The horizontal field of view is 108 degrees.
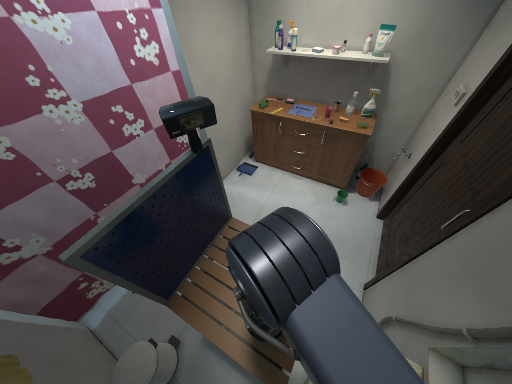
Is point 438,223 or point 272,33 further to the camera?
point 272,33

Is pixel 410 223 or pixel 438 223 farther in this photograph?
pixel 410 223

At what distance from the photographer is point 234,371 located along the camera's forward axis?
1.328 m

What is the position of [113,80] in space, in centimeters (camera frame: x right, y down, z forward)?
(-86.7, -67.9, 113.0)

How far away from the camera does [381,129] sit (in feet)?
6.635

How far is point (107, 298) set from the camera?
5.530ft

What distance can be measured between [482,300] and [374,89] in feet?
5.669

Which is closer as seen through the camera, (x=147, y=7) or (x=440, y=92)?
(x=147, y=7)

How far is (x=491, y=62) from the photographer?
3.464 feet

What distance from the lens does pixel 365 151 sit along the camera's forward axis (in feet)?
7.465

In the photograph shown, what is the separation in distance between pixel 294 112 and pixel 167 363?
2391mm

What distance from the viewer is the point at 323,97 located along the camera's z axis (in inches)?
82.23

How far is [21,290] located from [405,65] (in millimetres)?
3175

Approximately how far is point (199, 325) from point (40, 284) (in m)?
1.149

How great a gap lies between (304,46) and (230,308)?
2.309 m

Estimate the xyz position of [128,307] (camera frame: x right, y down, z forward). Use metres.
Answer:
(-1.118, 1.013, 1.629)

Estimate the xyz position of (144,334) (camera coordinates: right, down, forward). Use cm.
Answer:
(-89.9, 114.9, 149.7)

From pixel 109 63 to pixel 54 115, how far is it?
1.377 ft

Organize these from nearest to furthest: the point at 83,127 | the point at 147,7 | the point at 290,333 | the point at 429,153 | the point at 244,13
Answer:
the point at 290,333
the point at 83,127
the point at 147,7
the point at 429,153
the point at 244,13

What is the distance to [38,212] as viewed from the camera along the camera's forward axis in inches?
40.96

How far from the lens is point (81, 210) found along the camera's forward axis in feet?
4.014

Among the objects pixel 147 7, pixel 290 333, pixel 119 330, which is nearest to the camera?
pixel 290 333

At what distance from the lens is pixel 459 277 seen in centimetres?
71.5
